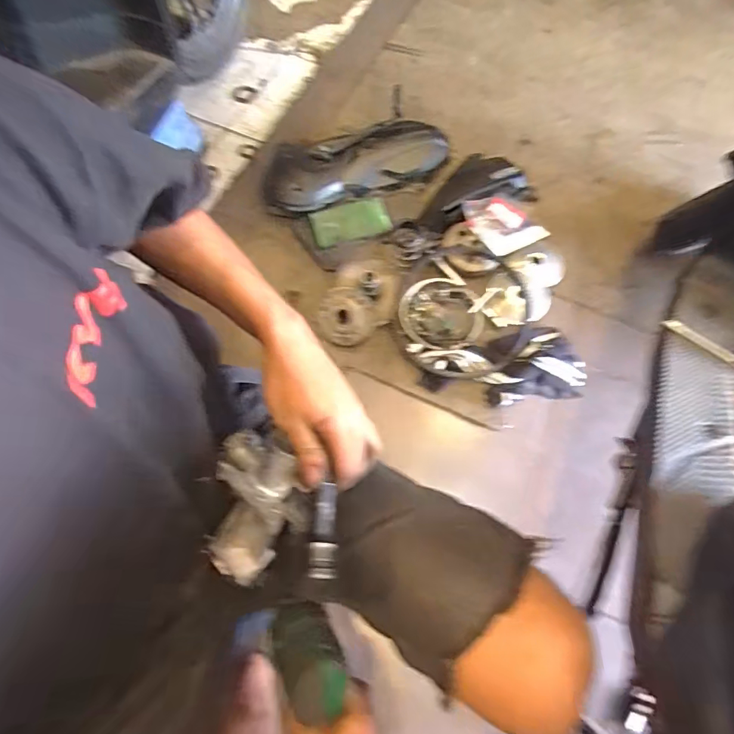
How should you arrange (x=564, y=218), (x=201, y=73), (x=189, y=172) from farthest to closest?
(x=201, y=73)
(x=564, y=218)
(x=189, y=172)

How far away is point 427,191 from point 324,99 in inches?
17.28

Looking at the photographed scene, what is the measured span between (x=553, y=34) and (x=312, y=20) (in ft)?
2.374

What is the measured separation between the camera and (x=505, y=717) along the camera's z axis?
348 millimetres

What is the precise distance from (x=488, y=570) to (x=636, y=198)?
1.024 m

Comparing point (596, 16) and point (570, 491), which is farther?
point (596, 16)

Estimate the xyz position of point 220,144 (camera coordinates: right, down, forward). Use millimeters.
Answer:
(-358, -557, 1150)

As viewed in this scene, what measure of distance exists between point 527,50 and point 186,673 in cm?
151.9

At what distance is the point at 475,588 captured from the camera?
37.9 cm

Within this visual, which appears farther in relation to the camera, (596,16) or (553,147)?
(596,16)

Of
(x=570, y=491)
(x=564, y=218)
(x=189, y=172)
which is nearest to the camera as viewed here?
(x=189, y=172)

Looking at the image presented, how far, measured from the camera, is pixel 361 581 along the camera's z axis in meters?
0.410

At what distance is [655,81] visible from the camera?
118.0 centimetres

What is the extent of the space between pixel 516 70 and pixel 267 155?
0.710 m

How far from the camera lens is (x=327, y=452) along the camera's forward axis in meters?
0.380

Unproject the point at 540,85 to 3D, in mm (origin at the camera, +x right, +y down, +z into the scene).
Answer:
(465, -753, 1154)

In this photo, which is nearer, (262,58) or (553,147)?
(553,147)

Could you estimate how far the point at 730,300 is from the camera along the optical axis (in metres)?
0.602

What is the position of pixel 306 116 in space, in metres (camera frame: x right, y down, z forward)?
(-0.151, -0.653, 1.176)

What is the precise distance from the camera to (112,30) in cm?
83.0

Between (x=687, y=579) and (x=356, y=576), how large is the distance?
0.298 meters

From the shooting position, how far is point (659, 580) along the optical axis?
42.3 centimetres

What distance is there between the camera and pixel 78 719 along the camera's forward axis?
422 millimetres
